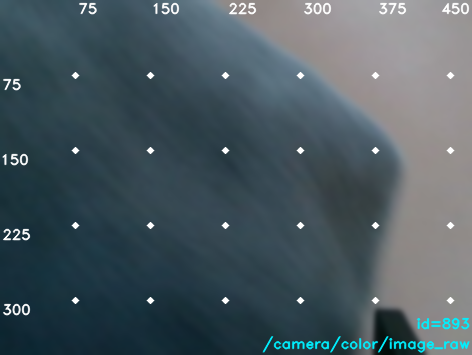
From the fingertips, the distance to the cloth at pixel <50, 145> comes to 81 millimetres.
